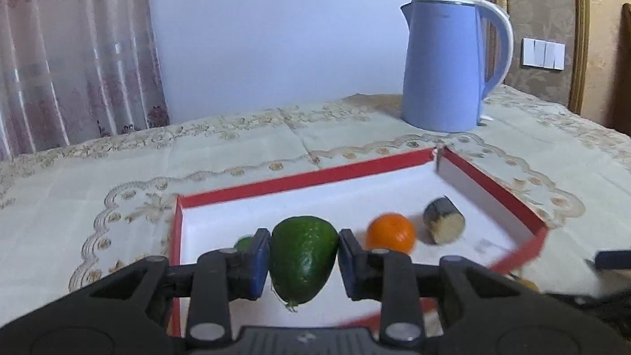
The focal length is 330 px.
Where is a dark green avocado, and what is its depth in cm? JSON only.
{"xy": [301, 257], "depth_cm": 12.8}
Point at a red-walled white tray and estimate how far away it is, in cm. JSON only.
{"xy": [307, 178], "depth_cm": 35.8}
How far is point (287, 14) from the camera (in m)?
1.092
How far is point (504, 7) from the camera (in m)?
0.826
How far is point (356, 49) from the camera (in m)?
1.114
